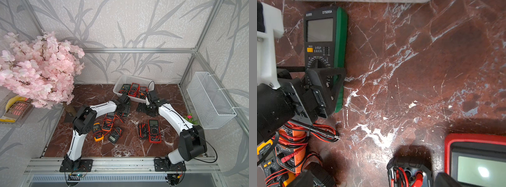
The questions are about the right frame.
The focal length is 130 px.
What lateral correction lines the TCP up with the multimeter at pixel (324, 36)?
0.084 metres to the left
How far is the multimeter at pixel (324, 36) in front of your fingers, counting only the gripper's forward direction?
0.188 metres
